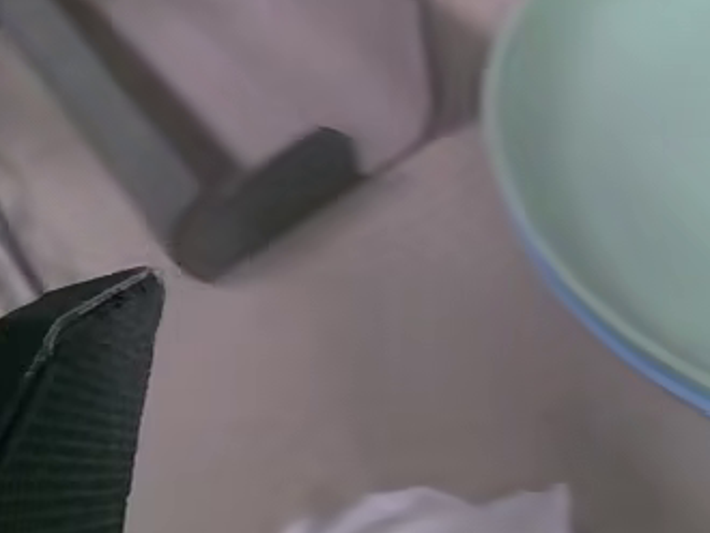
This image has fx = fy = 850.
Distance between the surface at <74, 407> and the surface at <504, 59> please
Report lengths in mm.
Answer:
187 mm.
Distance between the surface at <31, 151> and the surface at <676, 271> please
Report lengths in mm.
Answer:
215 mm.
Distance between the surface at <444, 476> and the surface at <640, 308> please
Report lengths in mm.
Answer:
63 mm.
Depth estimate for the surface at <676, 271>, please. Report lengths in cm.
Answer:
21 cm.
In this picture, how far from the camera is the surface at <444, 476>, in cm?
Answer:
19 cm.
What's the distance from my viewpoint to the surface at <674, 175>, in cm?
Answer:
23 cm.
